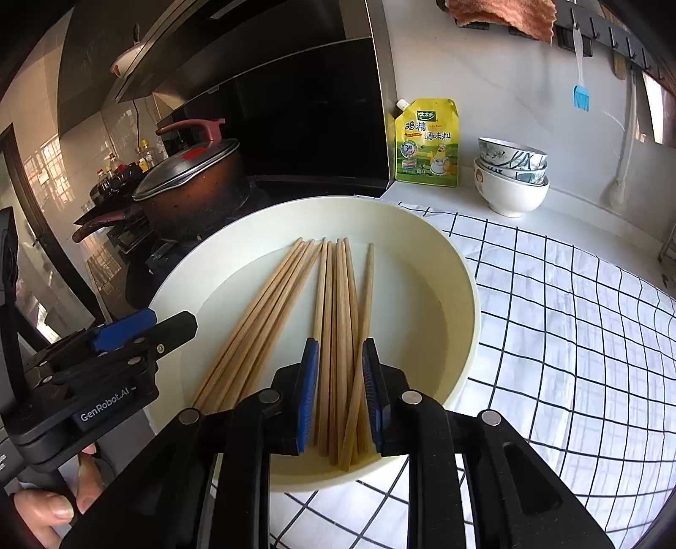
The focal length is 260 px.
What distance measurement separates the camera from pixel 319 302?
9.81 inches

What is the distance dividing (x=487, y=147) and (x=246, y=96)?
0.523m

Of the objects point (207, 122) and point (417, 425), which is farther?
point (207, 122)

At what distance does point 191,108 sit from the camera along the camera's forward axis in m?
0.548

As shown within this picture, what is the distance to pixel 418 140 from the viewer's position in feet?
1.388

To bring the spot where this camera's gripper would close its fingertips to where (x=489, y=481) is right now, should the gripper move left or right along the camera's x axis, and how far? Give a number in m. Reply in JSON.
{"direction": "right", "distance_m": 0.037}

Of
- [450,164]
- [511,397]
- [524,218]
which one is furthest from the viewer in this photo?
[450,164]

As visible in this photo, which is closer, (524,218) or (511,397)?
(511,397)

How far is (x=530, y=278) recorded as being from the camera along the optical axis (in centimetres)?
25.9

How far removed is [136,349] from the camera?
0.309 feet

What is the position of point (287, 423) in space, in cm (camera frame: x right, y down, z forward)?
(-1.6, 4.0, 7.0)

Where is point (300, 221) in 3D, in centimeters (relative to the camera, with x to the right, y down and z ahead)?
(-4.8, -8.3, 30.9)

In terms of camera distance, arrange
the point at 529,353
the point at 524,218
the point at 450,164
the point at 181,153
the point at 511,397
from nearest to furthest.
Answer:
the point at 511,397
the point at 529,353
the point at 181,153
the point at 524,218
the point at 450,164

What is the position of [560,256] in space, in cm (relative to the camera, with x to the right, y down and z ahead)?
(30.3, -4.4, 25.9)

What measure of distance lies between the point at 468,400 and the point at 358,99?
47.1cm

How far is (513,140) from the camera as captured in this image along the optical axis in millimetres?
338

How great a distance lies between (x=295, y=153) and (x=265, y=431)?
1.889 feet

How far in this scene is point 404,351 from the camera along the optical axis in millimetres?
204

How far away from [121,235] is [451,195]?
0.928 meters

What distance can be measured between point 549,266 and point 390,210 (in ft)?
0.761

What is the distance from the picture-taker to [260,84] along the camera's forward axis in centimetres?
41.7

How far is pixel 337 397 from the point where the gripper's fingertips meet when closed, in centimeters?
6.7

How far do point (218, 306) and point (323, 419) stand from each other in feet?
0.588

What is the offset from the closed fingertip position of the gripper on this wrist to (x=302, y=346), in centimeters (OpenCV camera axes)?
(-3.3, 1.4, 9.2)

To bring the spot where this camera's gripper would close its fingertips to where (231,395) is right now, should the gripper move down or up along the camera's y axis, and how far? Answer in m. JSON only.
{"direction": "down", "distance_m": 0.054}

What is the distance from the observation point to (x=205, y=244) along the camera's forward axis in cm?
27.0

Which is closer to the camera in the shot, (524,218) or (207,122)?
(207,122)
